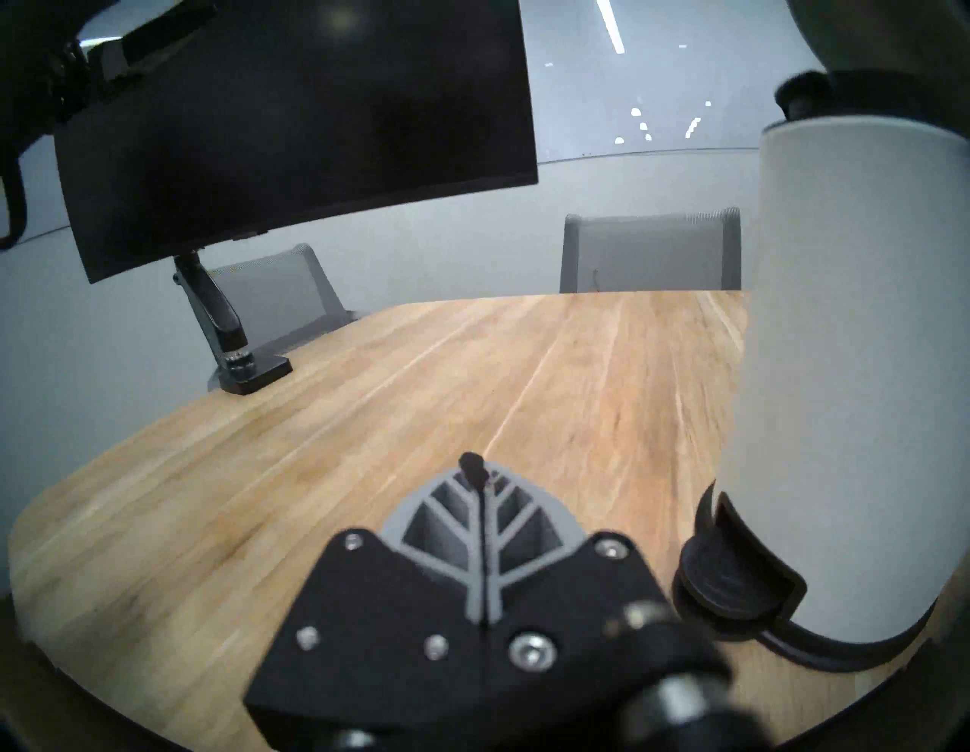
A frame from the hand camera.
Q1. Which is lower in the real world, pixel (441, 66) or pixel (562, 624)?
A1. pixel (562, 624)

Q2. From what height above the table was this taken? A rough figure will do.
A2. 8 inches

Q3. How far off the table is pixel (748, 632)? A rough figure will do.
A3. 0 inches

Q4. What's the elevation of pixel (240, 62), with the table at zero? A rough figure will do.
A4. 17 inches

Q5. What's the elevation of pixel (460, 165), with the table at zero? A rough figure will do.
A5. 10 inches

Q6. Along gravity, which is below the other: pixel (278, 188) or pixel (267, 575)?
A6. pixel (267, 575)

